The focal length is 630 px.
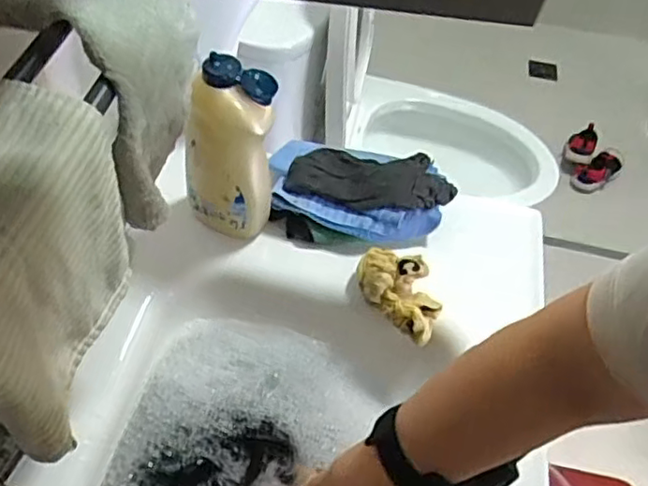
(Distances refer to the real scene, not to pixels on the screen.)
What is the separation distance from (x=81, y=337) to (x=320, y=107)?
0.775 m

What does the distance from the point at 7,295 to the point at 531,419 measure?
0.303 m

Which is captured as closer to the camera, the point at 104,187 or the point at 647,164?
the point at 104,187

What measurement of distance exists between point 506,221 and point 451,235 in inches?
2.26

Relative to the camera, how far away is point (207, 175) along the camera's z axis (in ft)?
1.872

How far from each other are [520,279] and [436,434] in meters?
0.334

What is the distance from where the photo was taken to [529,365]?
0.386 m

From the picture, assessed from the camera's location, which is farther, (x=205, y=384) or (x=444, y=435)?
(x=205, y=384)

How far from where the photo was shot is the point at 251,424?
56.3 centimetres

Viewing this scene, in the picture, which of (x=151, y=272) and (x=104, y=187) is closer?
(x=104, y=187)

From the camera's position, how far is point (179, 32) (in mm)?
428

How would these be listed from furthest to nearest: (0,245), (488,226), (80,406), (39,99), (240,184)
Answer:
(488,226)
(240,184)
(80,406)
(39,99)
(0,245)

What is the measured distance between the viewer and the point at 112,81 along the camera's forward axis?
36.8 cm

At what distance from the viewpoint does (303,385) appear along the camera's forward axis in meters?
0.593

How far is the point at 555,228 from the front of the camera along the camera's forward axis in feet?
5.559

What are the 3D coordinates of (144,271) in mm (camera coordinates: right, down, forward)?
(-172, 27, 594)

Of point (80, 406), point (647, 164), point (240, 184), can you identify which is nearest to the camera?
point (80, 406)

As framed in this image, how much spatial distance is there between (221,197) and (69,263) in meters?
0.243

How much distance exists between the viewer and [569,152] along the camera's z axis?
1.651 meters

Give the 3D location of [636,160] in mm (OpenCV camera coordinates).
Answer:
(793, -211, 1665)

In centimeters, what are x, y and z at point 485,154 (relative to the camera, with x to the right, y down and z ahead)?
(34.3, -18.9, 137.1)

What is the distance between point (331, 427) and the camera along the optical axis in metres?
0.574

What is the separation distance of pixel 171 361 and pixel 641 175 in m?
1.470
